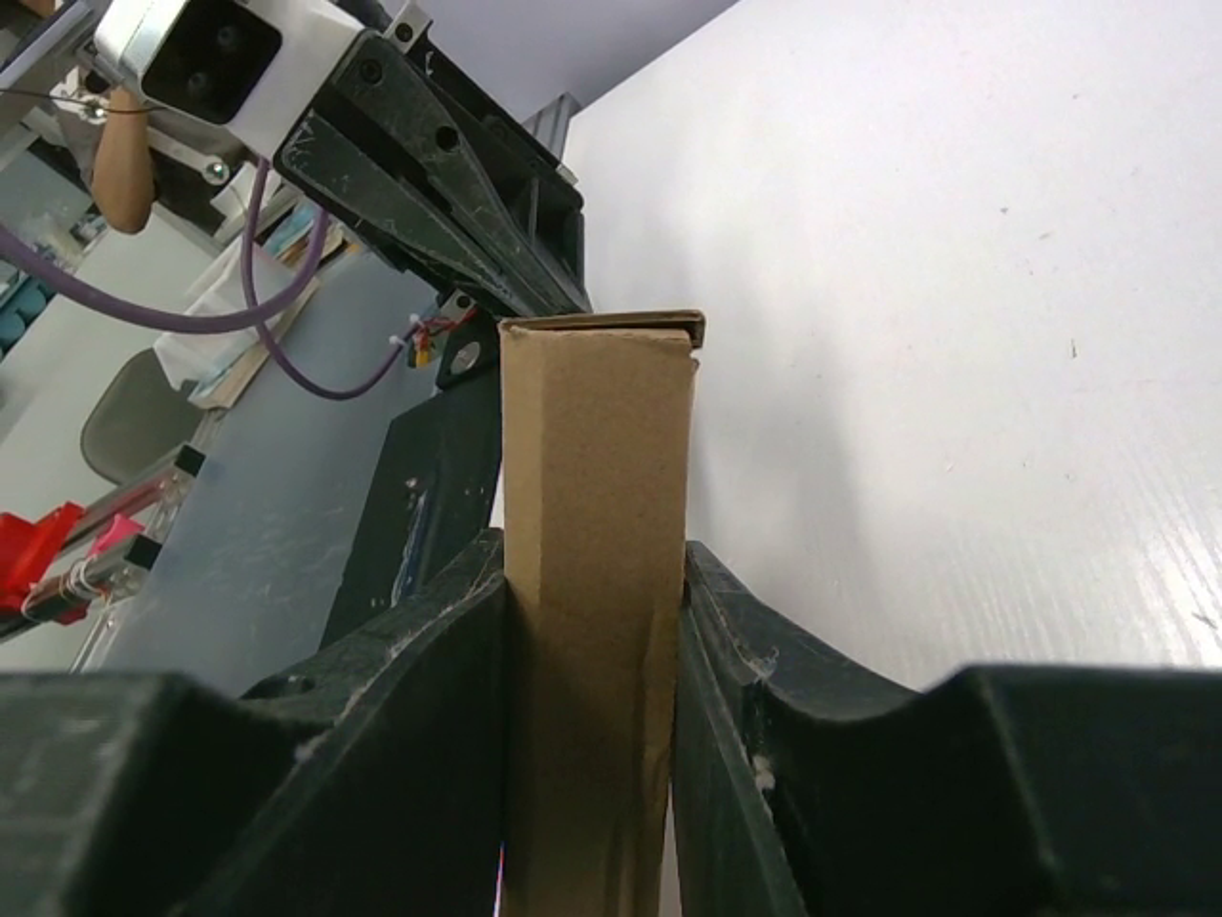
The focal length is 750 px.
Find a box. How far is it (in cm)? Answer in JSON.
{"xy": [596, 440], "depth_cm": 11.1}
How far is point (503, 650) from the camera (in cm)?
11.7
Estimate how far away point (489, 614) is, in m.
0.107
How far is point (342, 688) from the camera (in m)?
0.069
